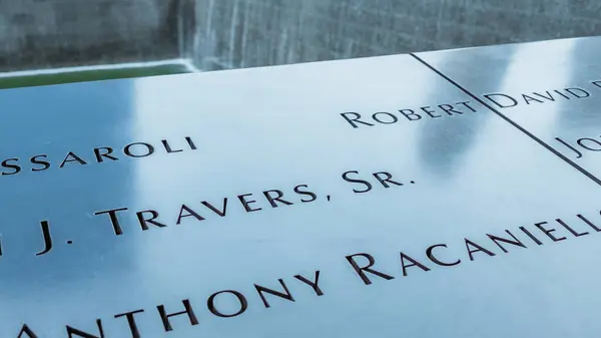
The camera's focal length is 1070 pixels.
- Range to the engraved letter seen at (367, 268) (meters)? Digits only.
= 0.784
